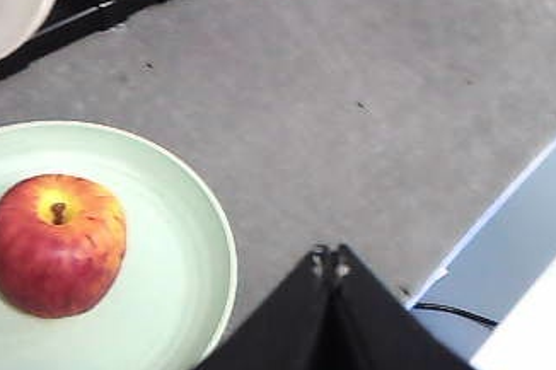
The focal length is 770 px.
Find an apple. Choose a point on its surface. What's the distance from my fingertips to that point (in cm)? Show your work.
Where the fingertips would meet: pixel (329, 271), depth ≈ 13.3 cm
Apple: pixel (57, 229), depth ≈ 42.3 cm
Forward = object depth − fingertip depth = 42.3 − 13.3 = 29.0 cm
Right of the fingertips ≈ -14.9 cm
Down from the fingertips ≈ 3.5 cm
Distance = √(forward² + right² + down²) = √(29.0² + (-14.9)² + 3.5²) = 32.8 cm
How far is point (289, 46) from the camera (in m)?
0.627
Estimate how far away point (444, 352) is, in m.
0.093
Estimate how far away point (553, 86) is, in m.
0.686
